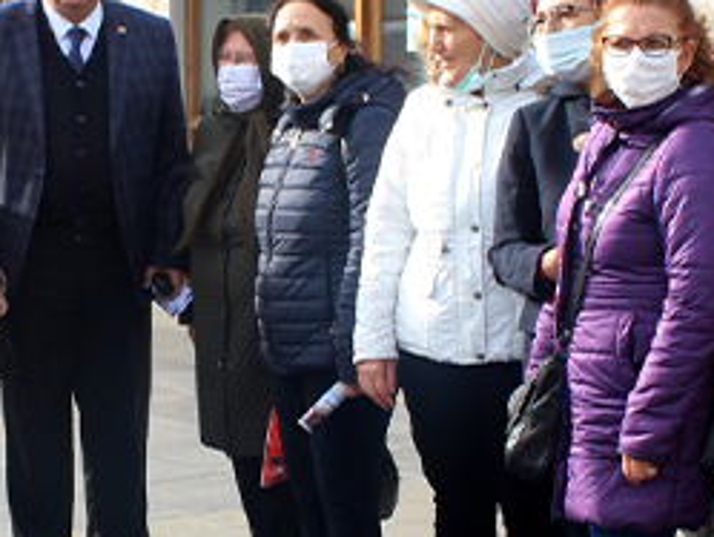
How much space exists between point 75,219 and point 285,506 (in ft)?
3.53

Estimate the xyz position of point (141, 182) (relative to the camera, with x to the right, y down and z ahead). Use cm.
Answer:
(-66, -27, 636)

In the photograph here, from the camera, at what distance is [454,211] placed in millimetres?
5145

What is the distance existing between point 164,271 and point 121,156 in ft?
1.23

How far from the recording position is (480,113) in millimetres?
5200

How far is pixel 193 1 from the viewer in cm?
1604

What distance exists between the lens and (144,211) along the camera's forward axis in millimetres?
6366

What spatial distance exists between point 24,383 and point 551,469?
83.6 inches

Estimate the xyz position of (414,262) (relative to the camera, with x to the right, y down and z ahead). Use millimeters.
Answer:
(140, -14, 5214)

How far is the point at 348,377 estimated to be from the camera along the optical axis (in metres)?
5.39

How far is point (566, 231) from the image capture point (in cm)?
468

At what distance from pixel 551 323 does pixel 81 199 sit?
6.52 feet

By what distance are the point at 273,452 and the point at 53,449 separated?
76cm

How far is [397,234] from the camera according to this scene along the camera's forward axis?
526 centimetres

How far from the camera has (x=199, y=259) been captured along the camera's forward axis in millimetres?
6062

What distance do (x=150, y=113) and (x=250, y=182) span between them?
62 centimetres

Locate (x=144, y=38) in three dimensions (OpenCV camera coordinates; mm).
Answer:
(-662, -719, 6439)

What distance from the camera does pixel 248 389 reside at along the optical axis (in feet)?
19.6
